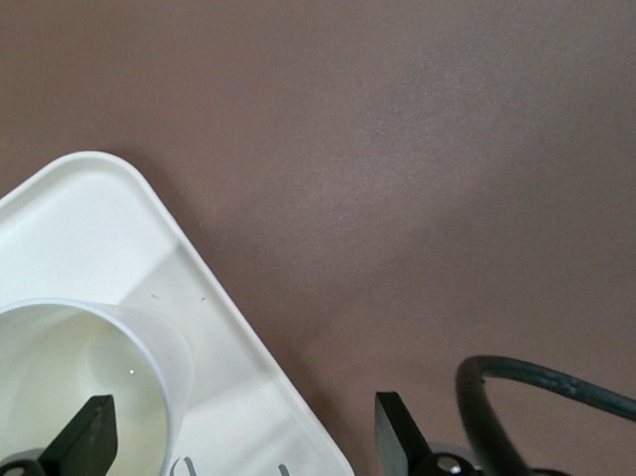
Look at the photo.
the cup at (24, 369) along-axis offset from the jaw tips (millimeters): 11
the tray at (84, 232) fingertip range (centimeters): 11
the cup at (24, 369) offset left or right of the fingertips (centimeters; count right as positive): -9
